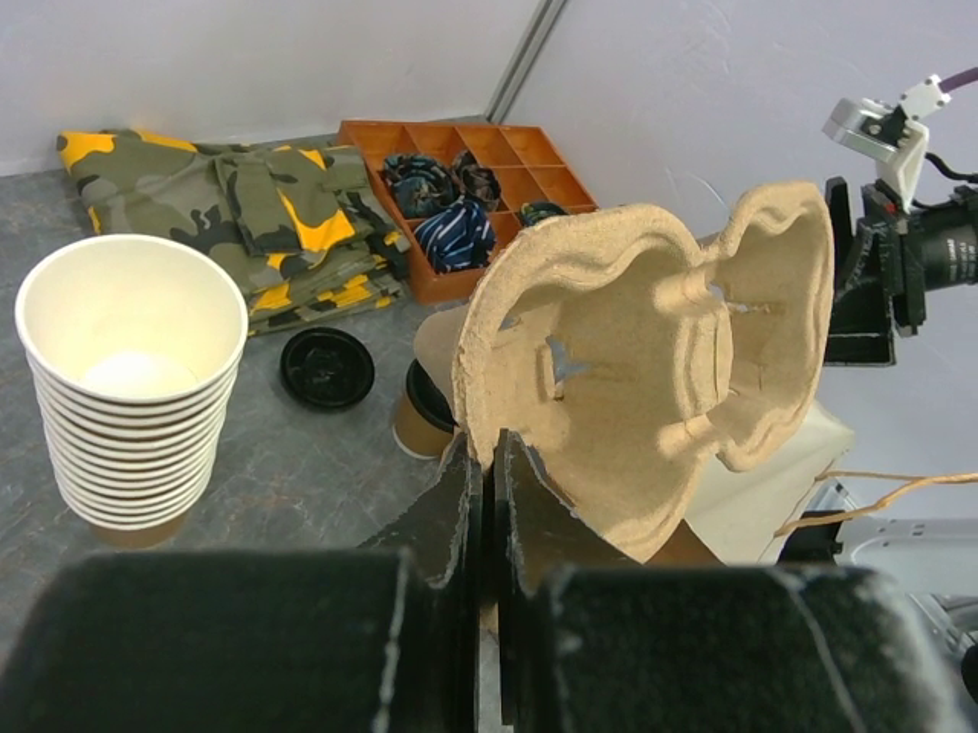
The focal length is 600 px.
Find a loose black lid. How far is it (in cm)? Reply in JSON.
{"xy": [326, 367], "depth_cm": 59.0}
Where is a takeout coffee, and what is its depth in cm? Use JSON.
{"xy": [416, 416], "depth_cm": 53.6}
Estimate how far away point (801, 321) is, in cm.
24.7
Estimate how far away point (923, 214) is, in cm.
37.3
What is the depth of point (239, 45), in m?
0.625
